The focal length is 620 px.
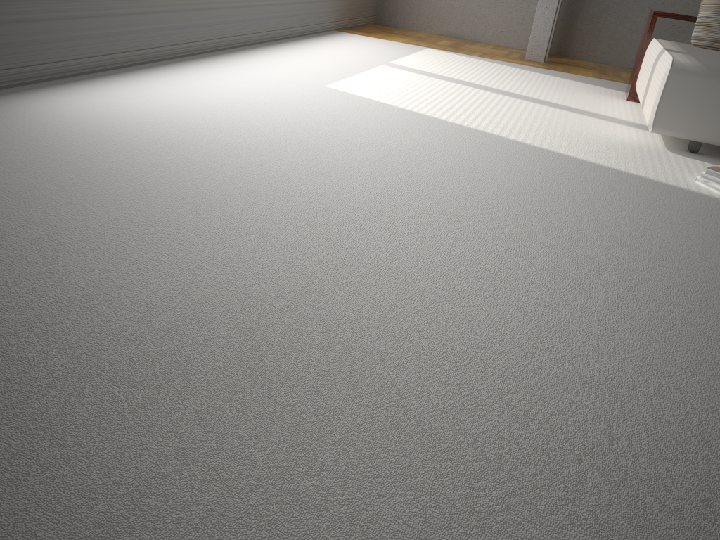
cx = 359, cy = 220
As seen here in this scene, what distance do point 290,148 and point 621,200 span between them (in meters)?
1.49

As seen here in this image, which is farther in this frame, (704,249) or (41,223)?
(704,249)

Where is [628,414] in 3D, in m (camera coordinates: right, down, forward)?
(0.60, 0.43, 1.38)

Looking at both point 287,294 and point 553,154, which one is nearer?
point 287,294

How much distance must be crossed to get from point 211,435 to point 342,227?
40.5 inches

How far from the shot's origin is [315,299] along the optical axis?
165cm

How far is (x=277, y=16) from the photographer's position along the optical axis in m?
5.54

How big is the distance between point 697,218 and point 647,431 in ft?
5.32

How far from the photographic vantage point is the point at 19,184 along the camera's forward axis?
2066 millimetres

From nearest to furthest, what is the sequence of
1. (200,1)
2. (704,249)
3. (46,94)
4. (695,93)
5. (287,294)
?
1. (287,294)
2. (704,249)
3. (46,94)
4. (695,93)
5. (200,1)

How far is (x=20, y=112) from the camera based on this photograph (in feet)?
9.10

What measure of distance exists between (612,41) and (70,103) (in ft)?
20.4

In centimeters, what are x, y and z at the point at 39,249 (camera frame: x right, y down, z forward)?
(-88, 8, 170)

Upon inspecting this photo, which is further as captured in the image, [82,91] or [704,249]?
[82,91]

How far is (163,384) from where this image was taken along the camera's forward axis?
4.16ft

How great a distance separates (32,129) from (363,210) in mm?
1461

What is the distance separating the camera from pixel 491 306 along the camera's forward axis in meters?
1.74

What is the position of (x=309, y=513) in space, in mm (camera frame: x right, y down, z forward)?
(-84, 485, 1027)

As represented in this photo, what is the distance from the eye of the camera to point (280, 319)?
1538 millimetres

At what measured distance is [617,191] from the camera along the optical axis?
9.34ft

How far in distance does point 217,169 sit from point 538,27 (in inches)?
201

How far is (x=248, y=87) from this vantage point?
12.5 ft

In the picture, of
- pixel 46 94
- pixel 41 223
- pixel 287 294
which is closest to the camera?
pixel 287 294
